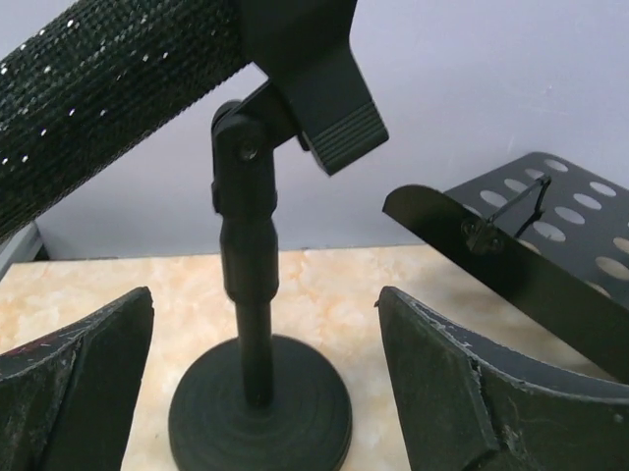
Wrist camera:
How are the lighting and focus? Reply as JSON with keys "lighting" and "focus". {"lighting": "fairly even indoor light", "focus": "slightly soft"}
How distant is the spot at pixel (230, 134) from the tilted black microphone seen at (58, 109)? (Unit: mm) 51mm
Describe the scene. A black stand with a round base holds a tilted, sparkly black cylinder that looks like a microphone, on a cream marbled surface against a pale wall. To the right is a black panel with oval holes and a hinged metal support. Two dark gripper fingers reach in from the bottom corners.
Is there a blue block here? No, there is no blue block in view.
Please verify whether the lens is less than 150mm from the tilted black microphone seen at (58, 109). yes
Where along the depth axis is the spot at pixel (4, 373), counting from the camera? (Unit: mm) 71mm
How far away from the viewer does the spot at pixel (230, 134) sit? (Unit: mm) 138mm
